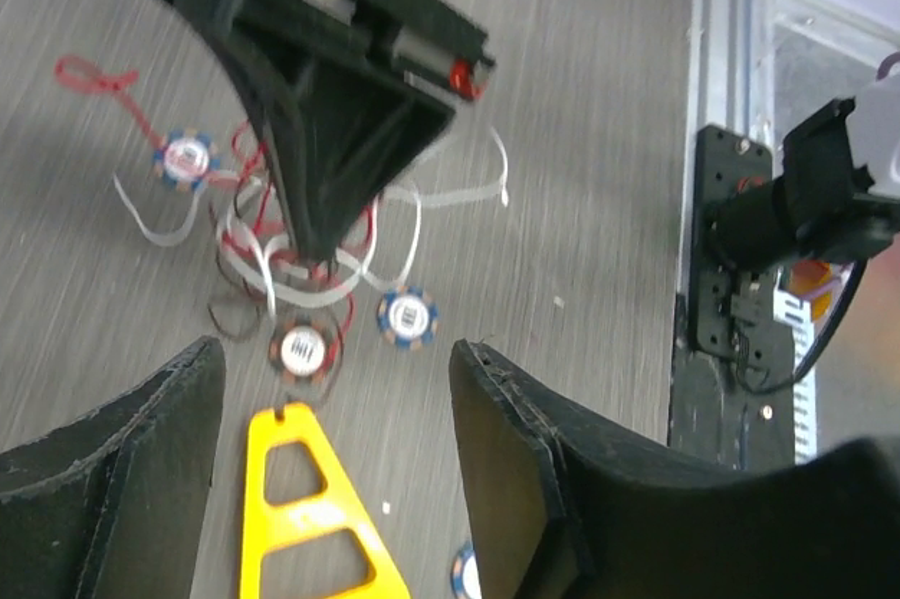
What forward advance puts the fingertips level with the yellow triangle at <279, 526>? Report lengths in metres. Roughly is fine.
About 0.03 m.

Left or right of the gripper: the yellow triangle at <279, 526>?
Left.

